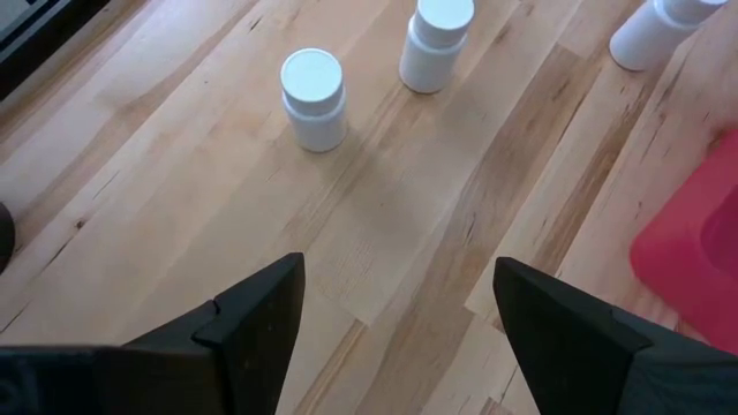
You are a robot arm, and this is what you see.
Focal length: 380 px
If the image were spun a whole turn in its own plane, would the white cap at <311, 68> lie to the right or left of the white bottle at <442, 19>? Return JSON.

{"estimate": "left"}

Were the wrist camera rolled upside down about its lens axis, would the white bottle at <442, 19> show up to the right or left of the white cap at <311, 68>? Return JSON.

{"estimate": "left"}

